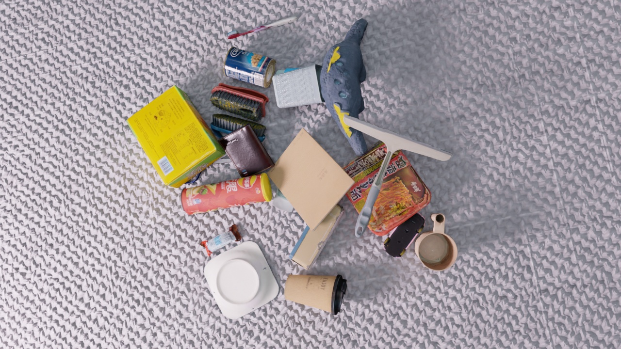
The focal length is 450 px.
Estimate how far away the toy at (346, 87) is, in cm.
103.4
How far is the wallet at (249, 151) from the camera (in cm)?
109.2
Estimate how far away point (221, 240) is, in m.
1.10
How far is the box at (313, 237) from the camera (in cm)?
105.4
